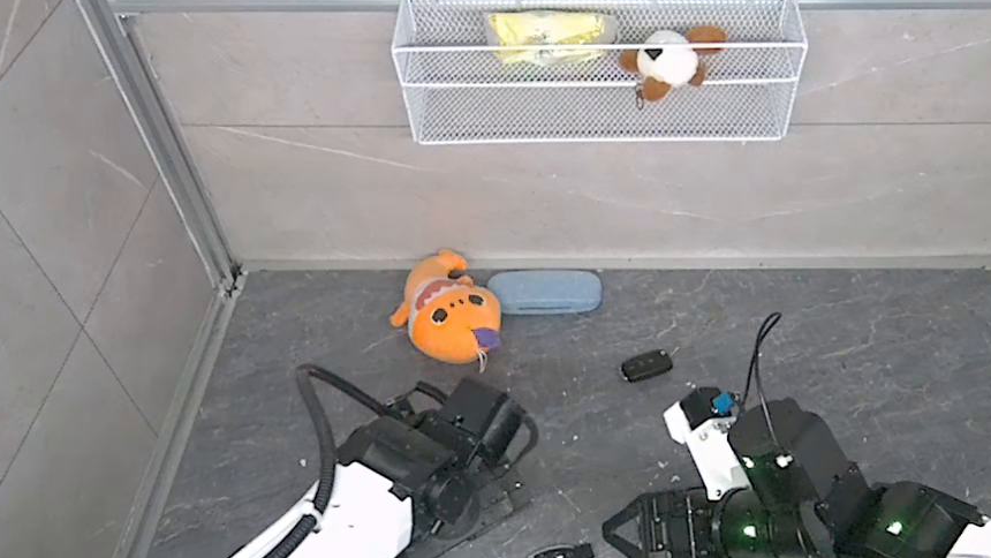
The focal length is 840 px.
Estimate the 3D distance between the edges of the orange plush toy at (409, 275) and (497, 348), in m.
0.16
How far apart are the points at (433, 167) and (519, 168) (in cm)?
11.6
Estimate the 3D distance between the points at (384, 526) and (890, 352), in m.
0.81
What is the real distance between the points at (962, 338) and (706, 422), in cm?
63.2
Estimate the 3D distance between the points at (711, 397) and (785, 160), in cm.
54.9
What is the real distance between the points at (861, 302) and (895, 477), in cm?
28.7
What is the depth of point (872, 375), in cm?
110.8
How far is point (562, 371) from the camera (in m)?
1.12
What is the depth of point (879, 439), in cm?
104.6
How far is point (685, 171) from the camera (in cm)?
114.9
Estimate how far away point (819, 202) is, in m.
1.19
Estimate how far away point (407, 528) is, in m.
0.56
